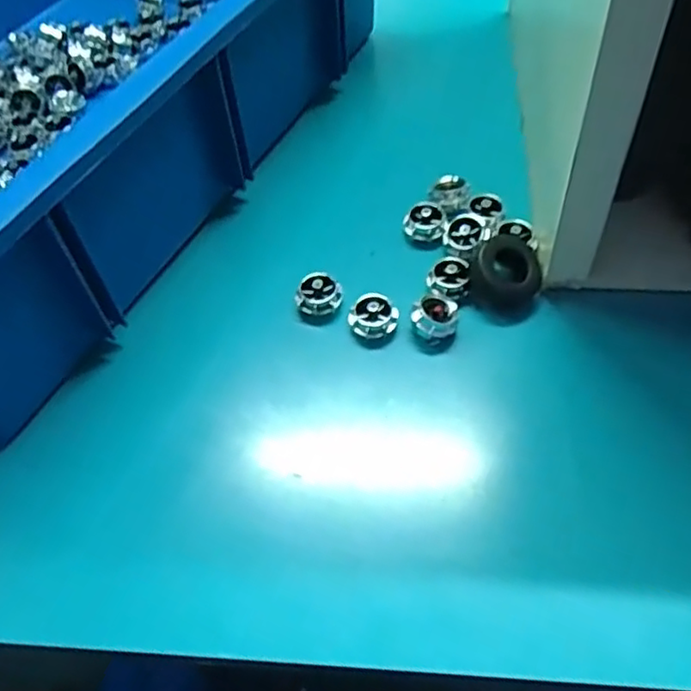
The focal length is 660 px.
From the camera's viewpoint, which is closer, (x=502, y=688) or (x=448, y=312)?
(x=448, y=312)

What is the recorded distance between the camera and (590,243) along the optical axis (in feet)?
1.085

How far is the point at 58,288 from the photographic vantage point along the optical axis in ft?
1.061

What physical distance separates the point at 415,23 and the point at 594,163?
31.9cm

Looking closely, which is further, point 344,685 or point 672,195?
point 344,685

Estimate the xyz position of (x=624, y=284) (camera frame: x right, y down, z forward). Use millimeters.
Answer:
(155, -34, 365)

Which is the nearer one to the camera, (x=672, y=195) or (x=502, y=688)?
(x=672, y=195)

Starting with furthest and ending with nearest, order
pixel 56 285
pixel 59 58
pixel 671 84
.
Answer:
pixel 59 58
pixel 671 84
pixel 56 285

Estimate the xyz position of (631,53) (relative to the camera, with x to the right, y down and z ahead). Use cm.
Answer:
(11.0, -11.3, 25.4)

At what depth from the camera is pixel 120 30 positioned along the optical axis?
0.548 meters

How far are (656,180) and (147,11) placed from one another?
1.477ft

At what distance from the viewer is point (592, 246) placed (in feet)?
1.088

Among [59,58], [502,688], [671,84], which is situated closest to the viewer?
[671,84]

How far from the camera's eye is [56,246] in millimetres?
297

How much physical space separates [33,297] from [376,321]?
6.80 inches

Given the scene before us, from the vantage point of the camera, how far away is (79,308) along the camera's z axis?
0.342 meters

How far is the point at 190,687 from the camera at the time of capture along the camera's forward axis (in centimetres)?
76.9

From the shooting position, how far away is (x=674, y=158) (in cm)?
36.8

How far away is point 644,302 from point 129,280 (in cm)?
29.9

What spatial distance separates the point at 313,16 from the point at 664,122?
9.21 inches

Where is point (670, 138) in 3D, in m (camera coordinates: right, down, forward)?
(0.181, -0.115, 0.366)

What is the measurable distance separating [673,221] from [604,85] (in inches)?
5.25

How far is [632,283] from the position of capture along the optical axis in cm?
36.4
